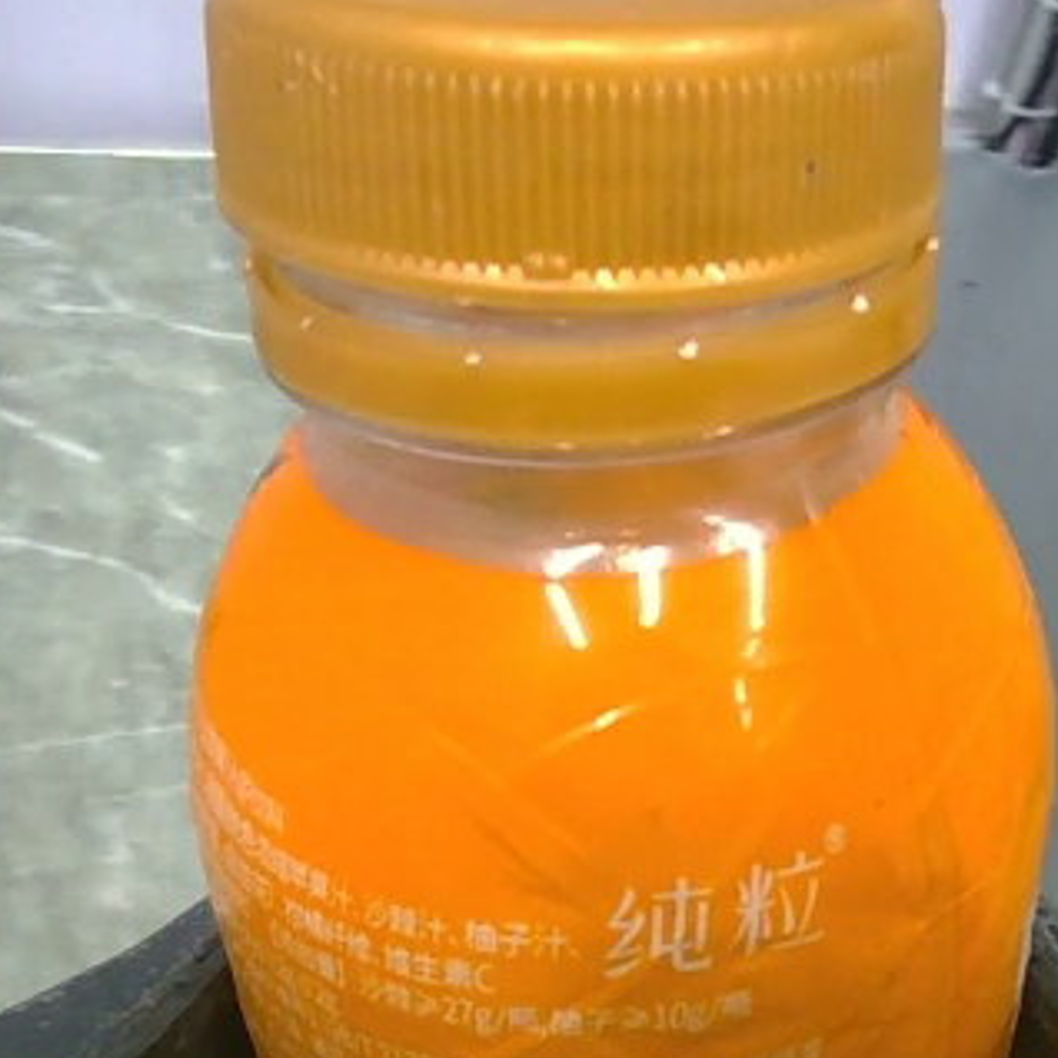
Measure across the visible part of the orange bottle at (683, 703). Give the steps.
Real size ≈ 5.5 cm
Edge pixels: (197, 703), (1049, 703)
Size in the image = 1049 - 197 = 852 px
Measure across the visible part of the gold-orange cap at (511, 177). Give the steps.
Real size ≈ 3.7 cm
Edge pixels: (217, 177), (936, 177)
Size in the image = 936 - 217 = 719 px
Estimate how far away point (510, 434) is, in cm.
7.2
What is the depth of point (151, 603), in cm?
47.0
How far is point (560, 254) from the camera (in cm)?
6.6
